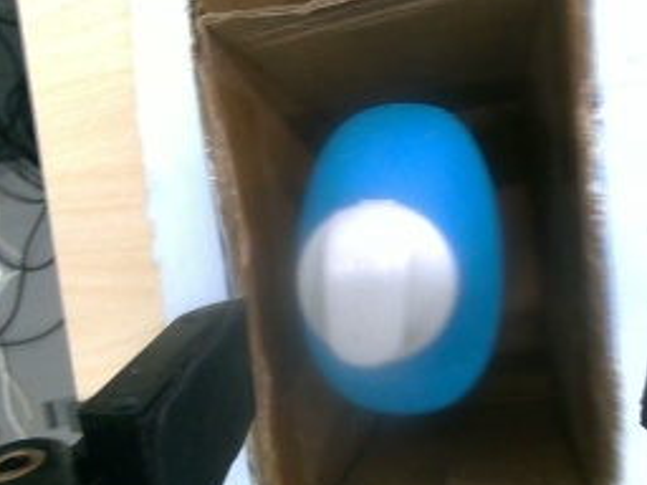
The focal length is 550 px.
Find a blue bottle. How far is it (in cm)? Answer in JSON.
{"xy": [403, 284], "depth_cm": 10.4}
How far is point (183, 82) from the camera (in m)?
0.325
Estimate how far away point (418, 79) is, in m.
0.214
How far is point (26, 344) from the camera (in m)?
1.108
